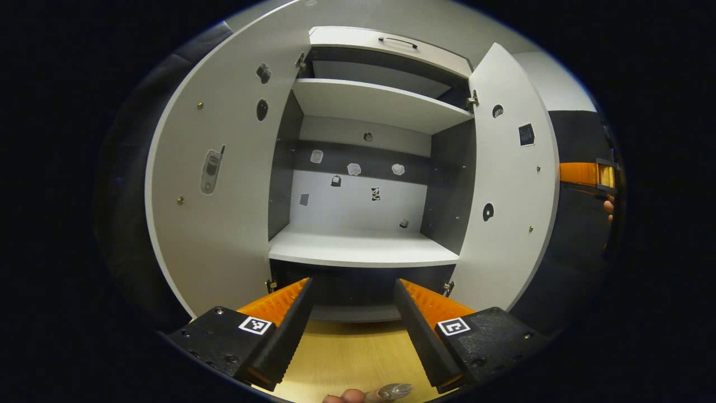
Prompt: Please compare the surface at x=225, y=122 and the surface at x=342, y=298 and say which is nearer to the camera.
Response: Looks like the surface at x=225, y=122.

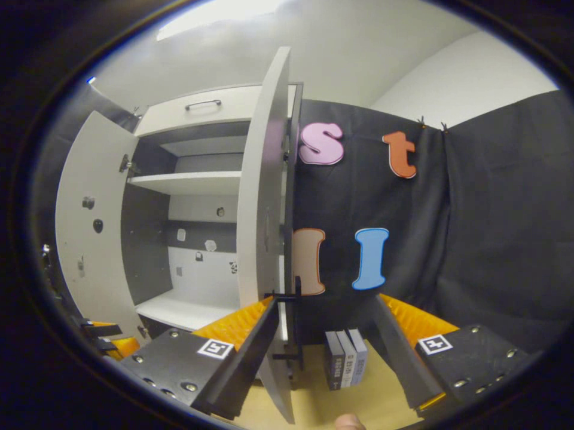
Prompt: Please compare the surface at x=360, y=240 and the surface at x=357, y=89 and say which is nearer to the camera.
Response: Looks like the surface at x=360, y=240.

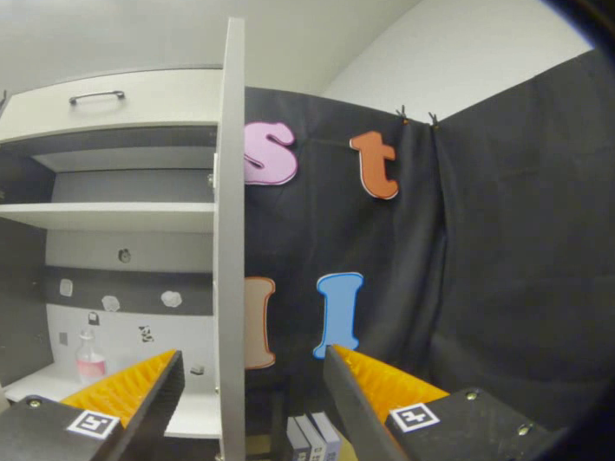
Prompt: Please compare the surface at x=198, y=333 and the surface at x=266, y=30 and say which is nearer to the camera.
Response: Looks like the surface at x=198, y=333.

